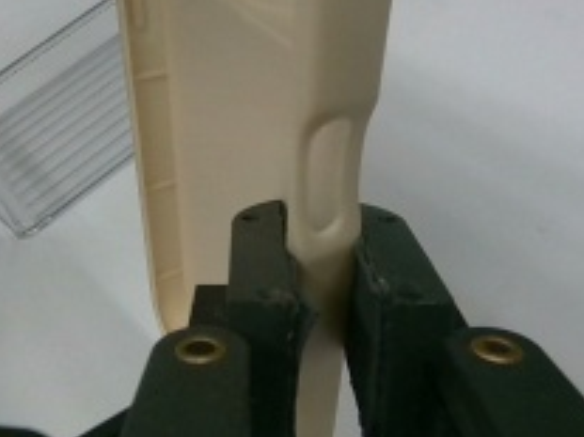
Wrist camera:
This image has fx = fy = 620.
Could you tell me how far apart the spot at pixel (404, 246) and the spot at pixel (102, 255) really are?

Approximately 19.3 cm.

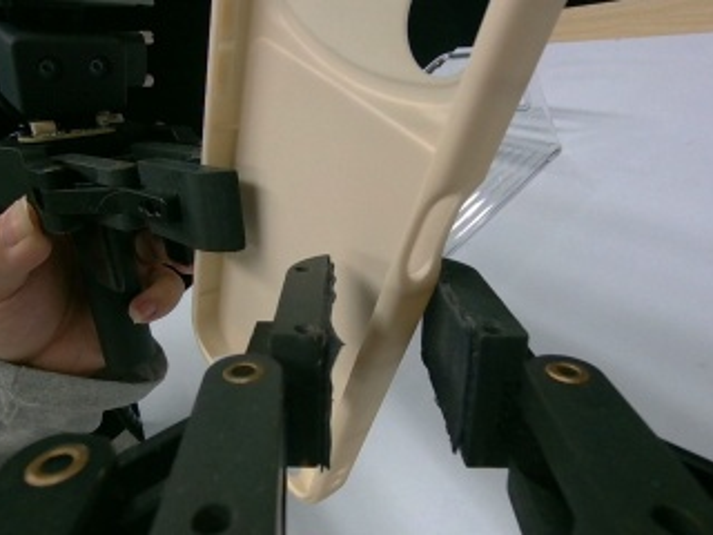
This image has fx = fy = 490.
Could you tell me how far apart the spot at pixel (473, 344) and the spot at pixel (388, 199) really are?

Approximately 3.9 cm.

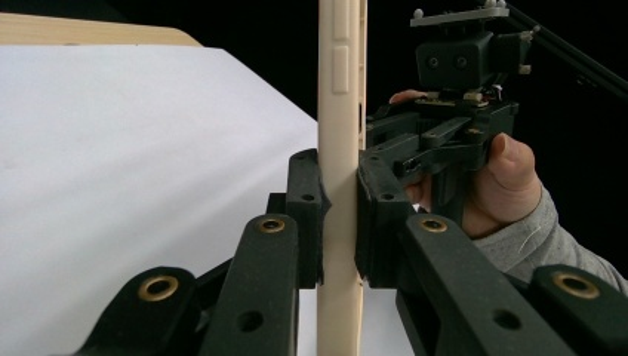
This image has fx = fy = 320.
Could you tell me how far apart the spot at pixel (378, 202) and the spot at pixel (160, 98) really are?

Approximately 37.4 cm.

